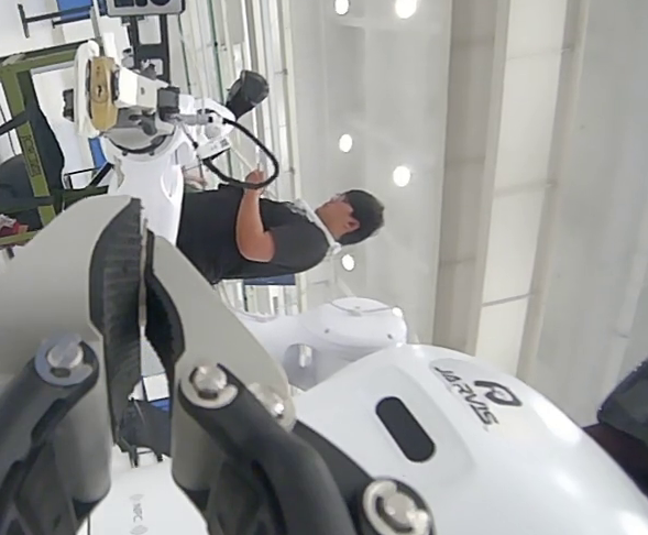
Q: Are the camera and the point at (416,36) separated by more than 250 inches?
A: no
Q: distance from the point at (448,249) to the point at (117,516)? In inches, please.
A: 184.2
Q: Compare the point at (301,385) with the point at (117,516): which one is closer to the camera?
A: point at (117,516)
